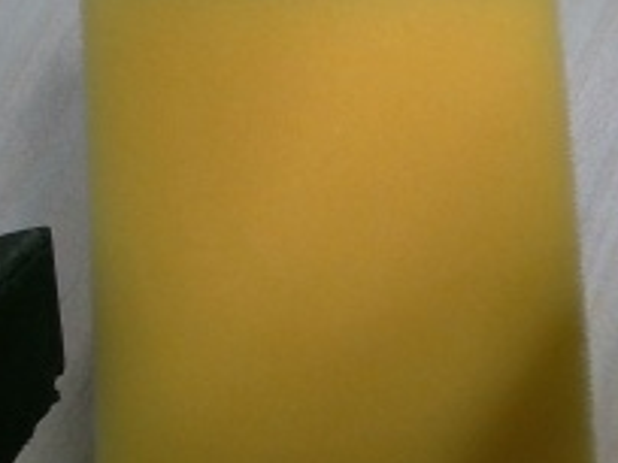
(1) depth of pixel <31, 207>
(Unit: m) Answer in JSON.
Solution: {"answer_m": 0.118}
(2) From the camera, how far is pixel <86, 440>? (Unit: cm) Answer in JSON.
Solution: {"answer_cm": 11.7}
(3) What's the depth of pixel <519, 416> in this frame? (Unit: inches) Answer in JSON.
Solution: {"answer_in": 3.3}
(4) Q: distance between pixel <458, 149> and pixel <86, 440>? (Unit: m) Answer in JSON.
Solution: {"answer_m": 0.081}
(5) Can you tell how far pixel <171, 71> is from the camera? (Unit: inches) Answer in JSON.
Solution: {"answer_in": 3.5}
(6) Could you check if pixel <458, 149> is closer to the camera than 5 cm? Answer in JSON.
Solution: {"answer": false}
